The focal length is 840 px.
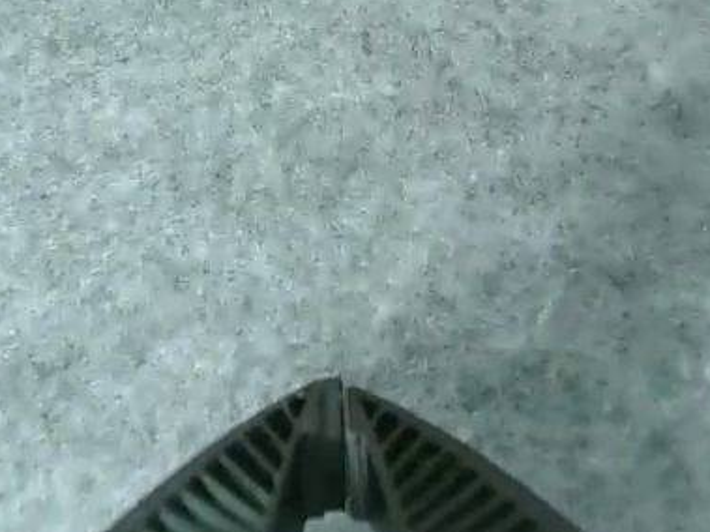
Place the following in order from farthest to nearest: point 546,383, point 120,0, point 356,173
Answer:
point 120,0 → point 356,173 → point 546,383

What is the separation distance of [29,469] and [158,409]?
27 millimetres

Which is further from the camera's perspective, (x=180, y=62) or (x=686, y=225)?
(x=180, y=62)

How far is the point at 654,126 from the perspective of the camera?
184mm

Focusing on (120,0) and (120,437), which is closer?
(120,437)

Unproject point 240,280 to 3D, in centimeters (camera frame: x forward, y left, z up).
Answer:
(18.0, 2.4, -0.3)

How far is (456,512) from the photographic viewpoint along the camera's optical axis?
0.10m

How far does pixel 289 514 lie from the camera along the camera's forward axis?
0.11 metres

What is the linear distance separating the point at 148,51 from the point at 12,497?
10.3 centimetres

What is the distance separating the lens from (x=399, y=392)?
0.17 meters

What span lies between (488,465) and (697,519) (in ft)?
0.23

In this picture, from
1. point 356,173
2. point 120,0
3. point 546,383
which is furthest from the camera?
point 120,0

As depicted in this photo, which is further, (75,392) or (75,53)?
(75,53)

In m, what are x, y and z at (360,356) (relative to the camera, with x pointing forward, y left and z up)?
(0.171, -0.001, -0.018)

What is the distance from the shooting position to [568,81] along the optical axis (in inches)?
7.46

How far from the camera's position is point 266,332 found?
0.574 ft

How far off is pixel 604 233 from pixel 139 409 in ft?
0.33

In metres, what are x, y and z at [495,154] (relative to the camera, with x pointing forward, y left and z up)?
(0.185, -0.031, 0.025)

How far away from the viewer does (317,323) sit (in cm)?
17.5

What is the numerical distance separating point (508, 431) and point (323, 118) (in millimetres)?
80

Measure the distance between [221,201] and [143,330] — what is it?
32 mm

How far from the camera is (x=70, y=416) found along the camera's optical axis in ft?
0.56

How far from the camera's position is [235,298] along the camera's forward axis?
0.585ft
